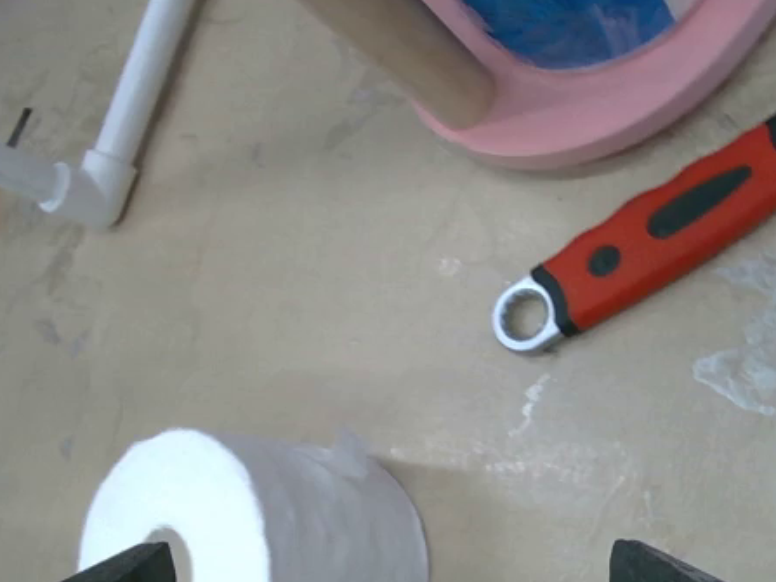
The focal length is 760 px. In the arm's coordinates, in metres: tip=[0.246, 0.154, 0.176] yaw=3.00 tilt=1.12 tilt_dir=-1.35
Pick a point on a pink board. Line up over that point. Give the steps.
Pink board: at (565, 117)
Spot straight below the gripper: (652, 552)
Offset right in the image ≈ -0.009 m
Offset up in the image ≈ 0.168 m
Image right, in the arm's axes = (cos(yaw), sin(yaw)) = (cos(3.00), sin(3.00)) = (-0.990, 0.141)
Image up, in the arm's axes = (-sin(yaw), cos(yaw)) = (-0.141, -0.990)
Move = offset right × image right + offset up × image up = -0.009 × (-0.990, 0.141) + 0.168 × (-0.141, -0.990) = (-0.015, -0.168) m
Target = tip + move = (0.246, 0.154) + (-0.015, -0.168) = (0.231, -0.014) m
Distance to move = √((-0.015)² + (-0.168)²) = 0.169 m
Lined up to begin with (within 0.02 m)? 0.169 ≥ 0.02, so no
